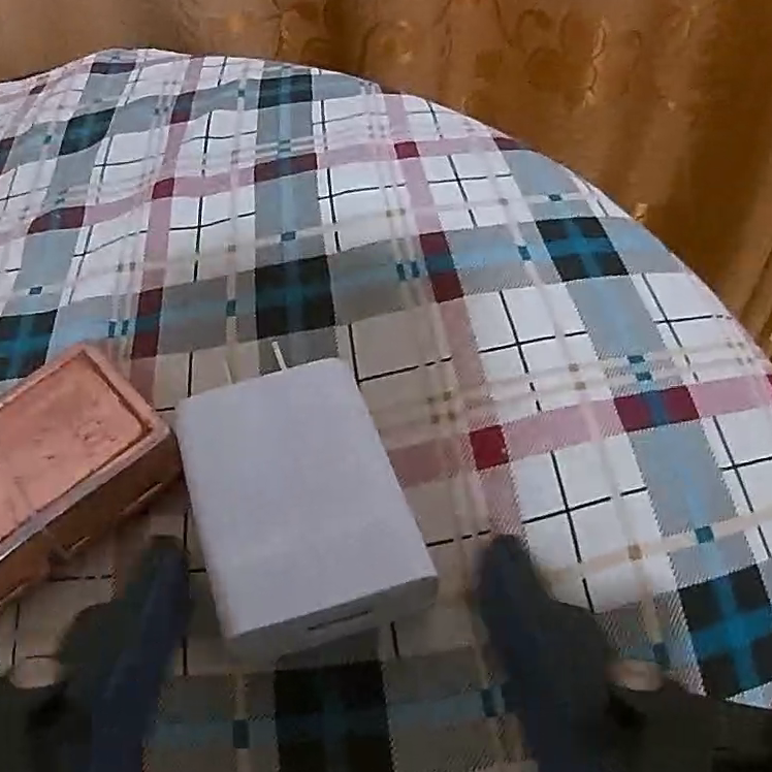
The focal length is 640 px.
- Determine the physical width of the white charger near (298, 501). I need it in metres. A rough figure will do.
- 0.04 m
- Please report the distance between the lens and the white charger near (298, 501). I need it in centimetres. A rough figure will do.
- 11 cm
